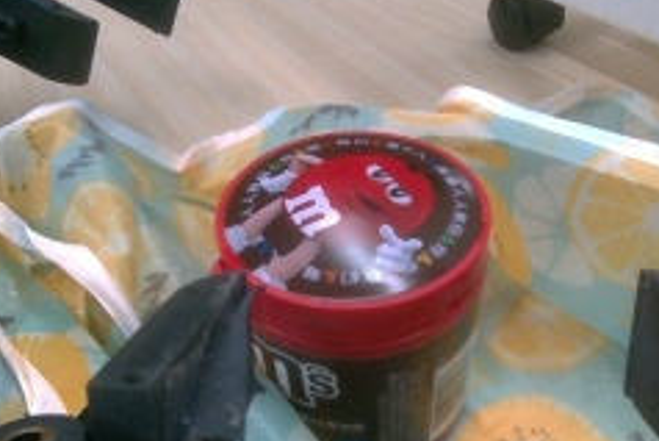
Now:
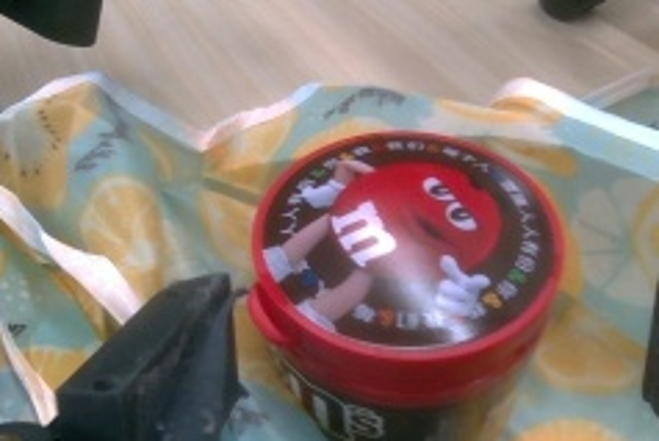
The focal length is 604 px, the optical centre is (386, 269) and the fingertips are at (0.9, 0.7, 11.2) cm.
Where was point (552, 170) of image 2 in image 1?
[491, 165]
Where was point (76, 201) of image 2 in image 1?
[58, 206]
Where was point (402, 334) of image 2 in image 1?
[345, 288]
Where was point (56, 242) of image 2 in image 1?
[40, 237]
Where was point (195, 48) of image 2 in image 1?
[175, 89]
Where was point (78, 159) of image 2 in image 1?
[61, 169]
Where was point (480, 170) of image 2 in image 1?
[418, 158]
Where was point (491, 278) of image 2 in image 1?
[424, 241]
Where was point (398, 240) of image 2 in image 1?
[343, 214]
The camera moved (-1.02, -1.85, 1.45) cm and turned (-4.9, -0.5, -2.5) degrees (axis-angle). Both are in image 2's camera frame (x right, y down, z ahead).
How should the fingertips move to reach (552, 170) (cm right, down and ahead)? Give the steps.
Match in image 1: (491, 165)
Lens distortion: small
Corrected for the turn = (491, 165) rotated by (4.9, 0.5, 2.5) degrees = (504, 116)
Shift in y = 116 − 170 = -54 px
Pixels from centre = 116 − 269 = -153 px
Depth = (focal length × move down − pixels from centre × move ahead) ÷ shift = (604 × (-1.85) − (-153) × 1.45) ÷ (-54) = (-1117.4 − (-221.85)) ÷ (-54) = -895.55 ÷ (-54) = 16.6 cm
Right of the camera = (x − centre x) × depth ÷ focal length = (552 − 386) × 16.6 ÷ 604 = 4.6 cm
Down from the camera = (y − centre y) × depth ÷ focal length = (170 − 269) × 16.6 ÷ 604 = -2.7 cm
From the fingertips = (right, down, depth) − fingertips = (4.6, -2.7, 16.6) − (0.9, 0.7, 11.2) = (3.7, -3.4, 5.4) cm
Between the fingers? no
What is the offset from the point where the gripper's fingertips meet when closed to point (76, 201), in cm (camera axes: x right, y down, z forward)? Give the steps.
Match in image 1: (58, 206)
Lens distortion: small
Corrected for the turn = (58, 206) rotated by (4.9, 0.5, 2.5) degrees = (65, 139)
Shift in y = 139 − 201 = -62 px
Pixels from centre = 139 − 269 = -130 px
Depth = (focal length × move down − pixels from centre × move ahead) ÷ shift = (604 × (-1.85) − (-130) × 1.45) ÷ (-62) = (-1117.4 − (-188.5)) ÷ (-62) = -928.9 ÷ (-62) = 15.0 cm
Right of the camera = (x − centre x) × depth ÷ focal length = (76 − 386) × 15.0 ÷ 604 = -7.7 cm
Down from the camera = (y − centre y) × depth ÷ focal length = (201 − 269) × 15.0 ÷ 604 = -1.7 cm
From the fingertips = (right, down, depth) − fingertips = (-7.7, -1.7, 15.0) − (0.9, 0.7, 11.2) = (-8.6, -2.4, 3.8) cm
Between the fingers? no
